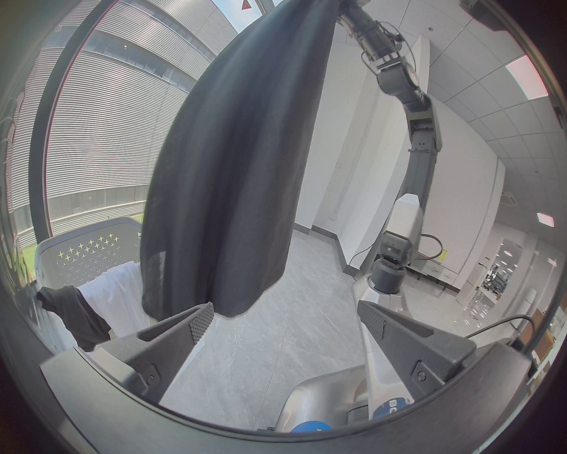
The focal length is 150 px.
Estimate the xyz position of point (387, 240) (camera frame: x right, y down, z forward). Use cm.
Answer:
(23.0, 2.8, 29.7)

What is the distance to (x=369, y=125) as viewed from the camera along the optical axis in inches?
64.33

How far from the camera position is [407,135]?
97.9cm

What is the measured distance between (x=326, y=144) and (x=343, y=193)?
2.137 ft

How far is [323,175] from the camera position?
168.6 centimetres

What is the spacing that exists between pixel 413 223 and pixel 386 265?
0.117m

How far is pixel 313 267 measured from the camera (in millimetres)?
1281

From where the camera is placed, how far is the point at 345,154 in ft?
5.857

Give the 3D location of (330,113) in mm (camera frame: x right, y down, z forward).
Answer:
(576, -1350, 1531)

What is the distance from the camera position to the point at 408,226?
0.850 ft

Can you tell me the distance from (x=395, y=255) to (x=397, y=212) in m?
0.093

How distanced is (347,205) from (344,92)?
4.733 ft

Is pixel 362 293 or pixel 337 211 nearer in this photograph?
pixel 362 293

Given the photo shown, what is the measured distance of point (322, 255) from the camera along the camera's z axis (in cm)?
153.9

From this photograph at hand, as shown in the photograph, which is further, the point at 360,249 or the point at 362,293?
the point at 360,249

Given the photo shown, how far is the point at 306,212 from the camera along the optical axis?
1.803 metres

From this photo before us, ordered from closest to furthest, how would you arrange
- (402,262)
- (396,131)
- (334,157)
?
(402,262) < (396,131) < (334,157)

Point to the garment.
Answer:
[236, 159]
